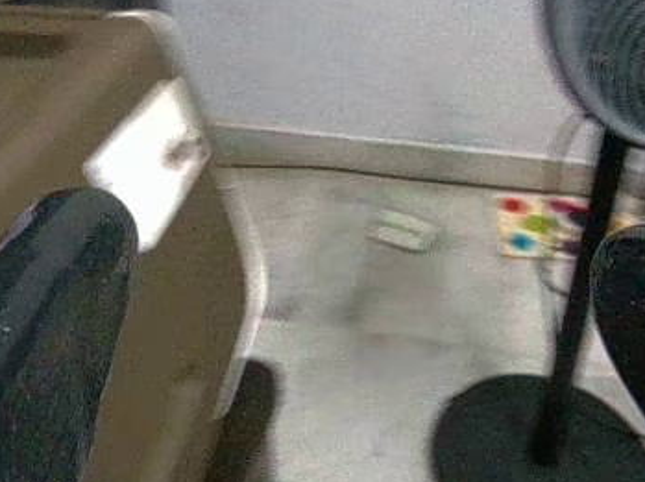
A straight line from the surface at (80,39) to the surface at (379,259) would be 95.2cm long.
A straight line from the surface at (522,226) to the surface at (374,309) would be 34.8cm long.
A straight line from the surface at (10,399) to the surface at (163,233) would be 28.4cm long.
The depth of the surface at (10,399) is 6.4cm.
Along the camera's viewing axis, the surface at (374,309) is 118.8cm out.
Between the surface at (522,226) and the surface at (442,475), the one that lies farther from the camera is the surface at (522,226).
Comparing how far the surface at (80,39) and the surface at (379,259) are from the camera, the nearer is the surface at (80,39).
